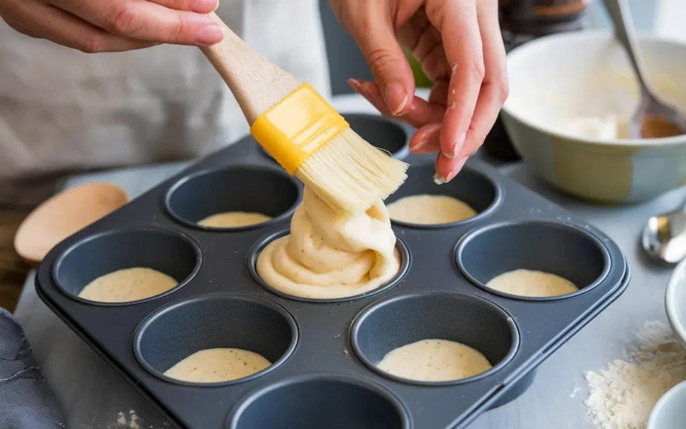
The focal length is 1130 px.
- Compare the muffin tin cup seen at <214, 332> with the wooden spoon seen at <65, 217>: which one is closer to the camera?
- The muffin tin cup.
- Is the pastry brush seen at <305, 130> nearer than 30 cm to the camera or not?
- No.
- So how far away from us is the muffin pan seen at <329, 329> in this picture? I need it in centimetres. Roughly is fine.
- 48 cm.
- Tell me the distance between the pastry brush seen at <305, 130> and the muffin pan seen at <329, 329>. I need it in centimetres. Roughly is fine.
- 9 cm.
